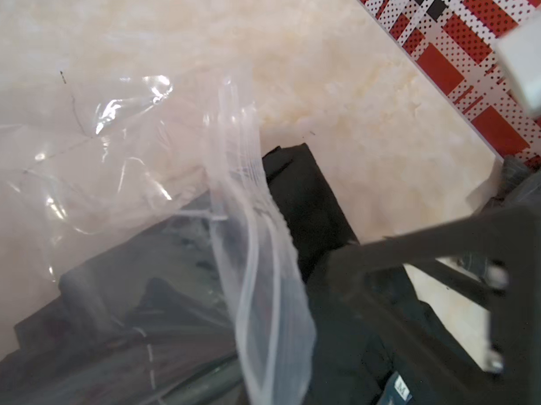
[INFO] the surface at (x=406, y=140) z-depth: 30.6 cm
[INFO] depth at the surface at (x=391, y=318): 10.9 cm
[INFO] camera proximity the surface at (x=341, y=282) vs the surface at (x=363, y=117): the surface at (x=341, y=282)
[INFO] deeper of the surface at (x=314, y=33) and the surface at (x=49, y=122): the surface at (x=314, y=33)
